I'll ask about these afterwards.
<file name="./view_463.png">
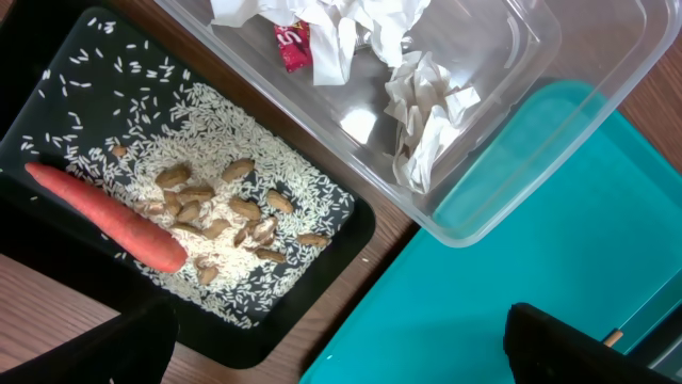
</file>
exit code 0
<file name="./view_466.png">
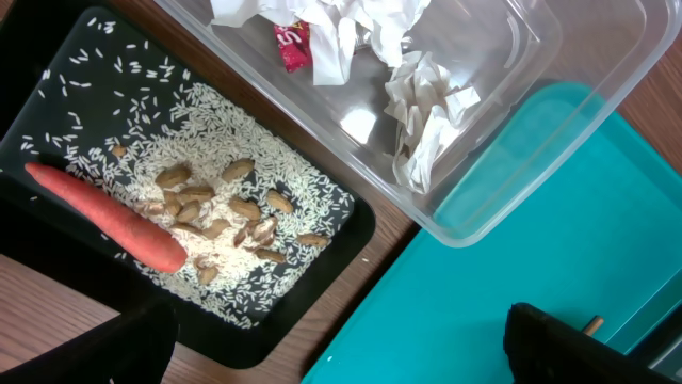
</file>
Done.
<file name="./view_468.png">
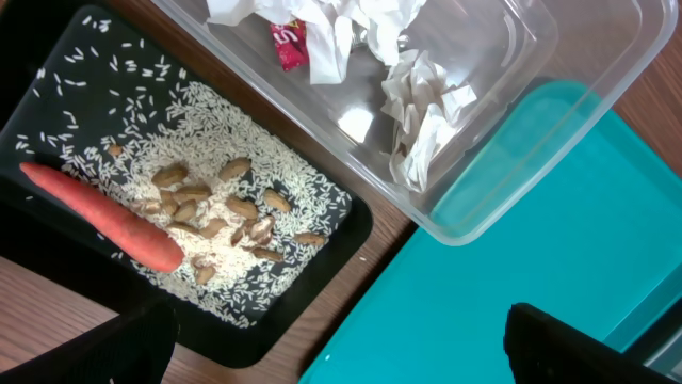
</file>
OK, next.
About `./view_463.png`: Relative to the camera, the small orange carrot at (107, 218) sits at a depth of 26.2 cm.
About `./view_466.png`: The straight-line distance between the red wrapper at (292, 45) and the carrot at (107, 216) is 19.0 cm.
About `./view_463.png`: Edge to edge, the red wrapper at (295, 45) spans 2.0 cm.
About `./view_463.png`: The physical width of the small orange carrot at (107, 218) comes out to 2.4 cm.
